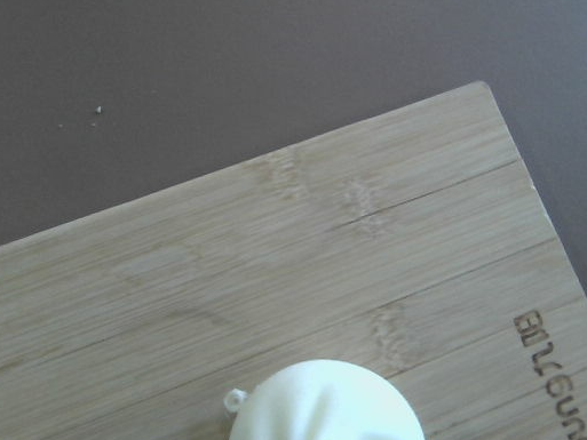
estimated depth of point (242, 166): 18.9 cm.
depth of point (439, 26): 22.0 cm.
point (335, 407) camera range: 13.9 cm.
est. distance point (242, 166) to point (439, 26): 10.5 cm.
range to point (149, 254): 18.2 cm.
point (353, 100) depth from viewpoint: 21.2 cm.
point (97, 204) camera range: 19.7 cm.
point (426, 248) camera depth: 18.7 cm.
